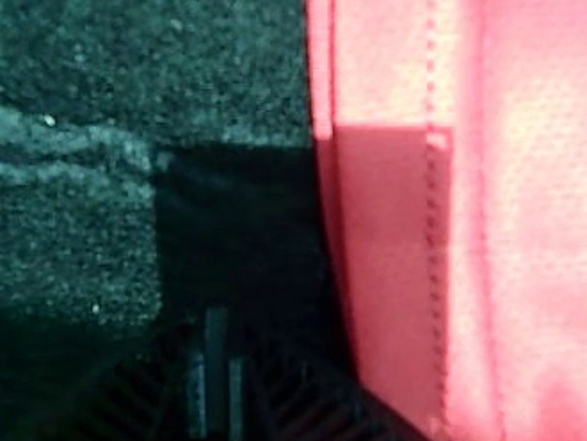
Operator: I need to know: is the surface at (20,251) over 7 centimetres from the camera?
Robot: yes
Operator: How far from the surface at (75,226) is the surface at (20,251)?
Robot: about 0.9 centimetres
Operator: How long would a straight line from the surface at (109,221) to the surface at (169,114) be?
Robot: about 1.8 centimetres
